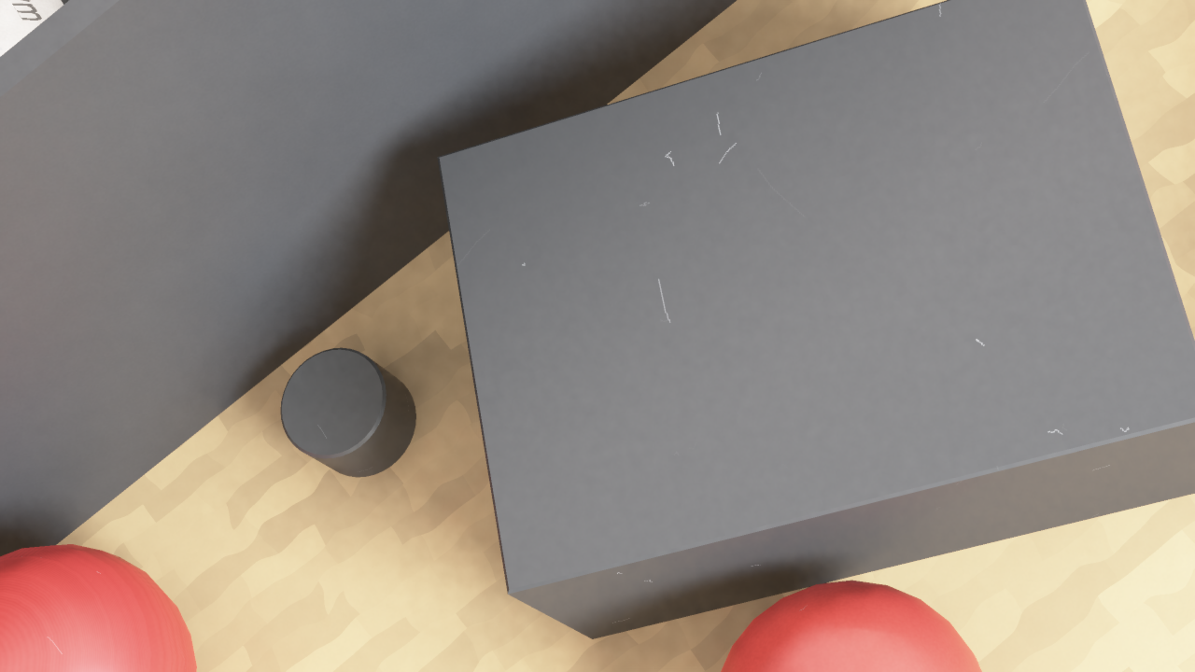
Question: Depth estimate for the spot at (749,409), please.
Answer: 439 millimetres.

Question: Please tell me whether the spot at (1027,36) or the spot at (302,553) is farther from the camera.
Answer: The spot at (302,553).

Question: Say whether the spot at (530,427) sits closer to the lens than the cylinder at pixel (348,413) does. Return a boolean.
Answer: True

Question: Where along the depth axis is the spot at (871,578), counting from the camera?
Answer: 490 millimetres.

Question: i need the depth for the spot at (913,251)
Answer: 439 millimetres.

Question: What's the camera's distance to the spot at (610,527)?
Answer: 440 millimetres.

